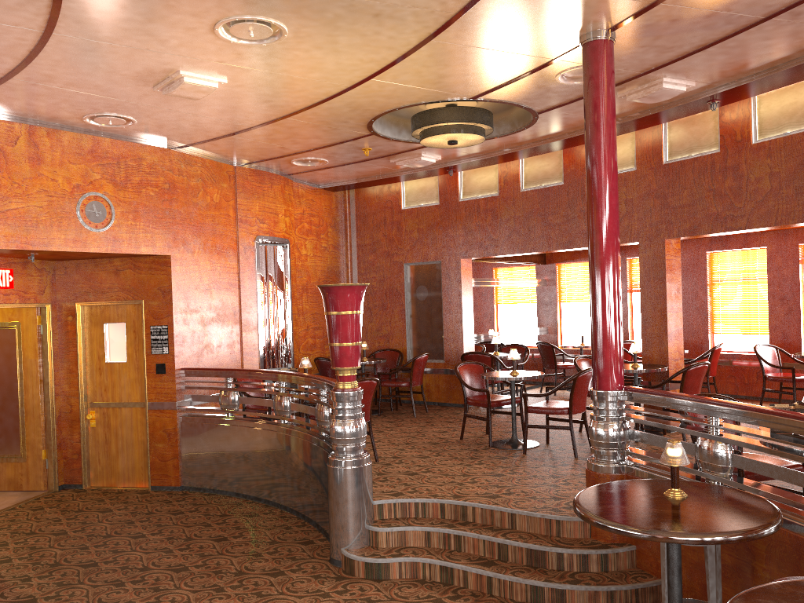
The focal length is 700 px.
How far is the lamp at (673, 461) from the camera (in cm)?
314.8
